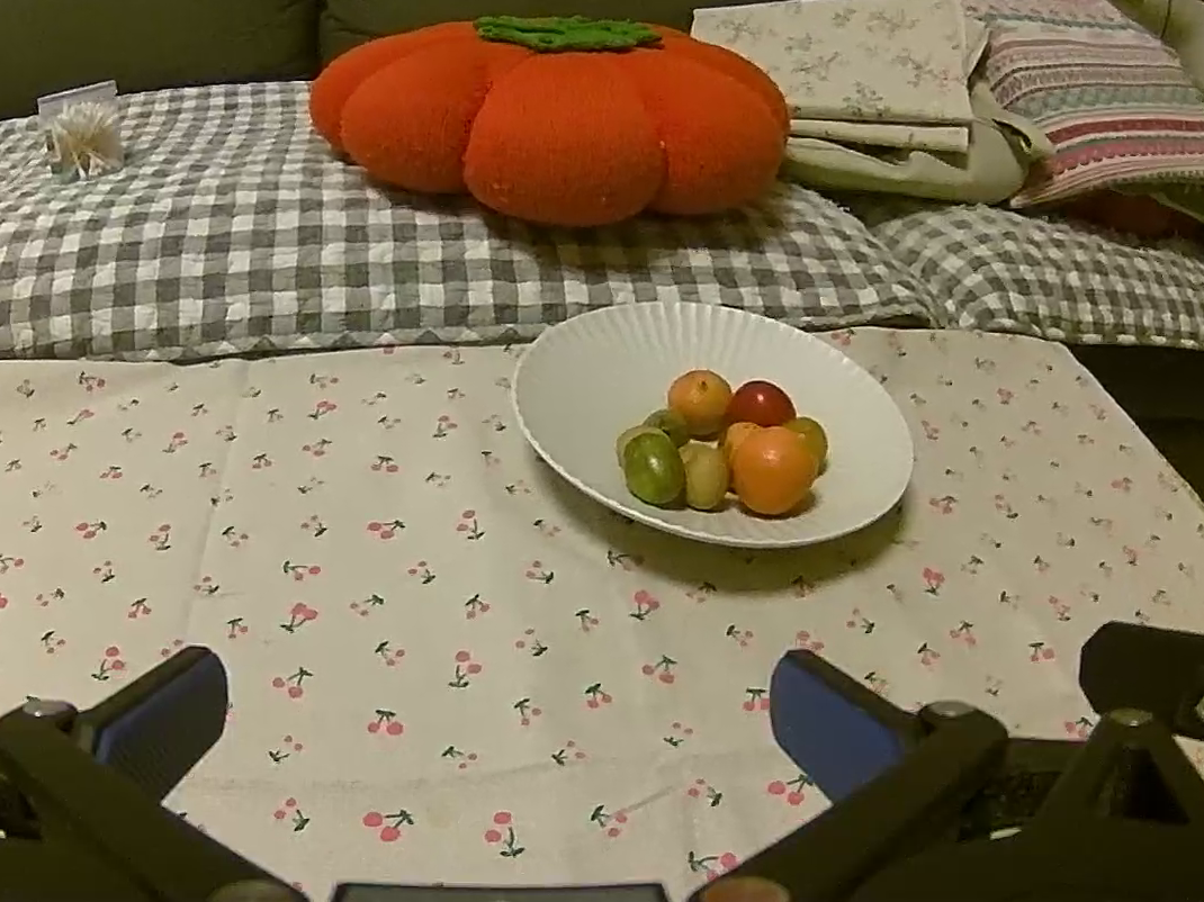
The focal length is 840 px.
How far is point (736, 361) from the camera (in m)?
0.481
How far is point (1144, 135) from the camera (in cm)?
58.8
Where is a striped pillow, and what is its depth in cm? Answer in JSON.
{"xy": [1112, 96], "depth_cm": 60.6}
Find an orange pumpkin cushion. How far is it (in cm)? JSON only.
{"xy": [562, 122], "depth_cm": 49.0}
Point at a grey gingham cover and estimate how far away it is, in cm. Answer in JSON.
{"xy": [230, 238], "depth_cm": 51.5}
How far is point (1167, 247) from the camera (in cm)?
66.5
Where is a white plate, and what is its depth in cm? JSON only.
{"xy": [593, 376], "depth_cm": 46.4}
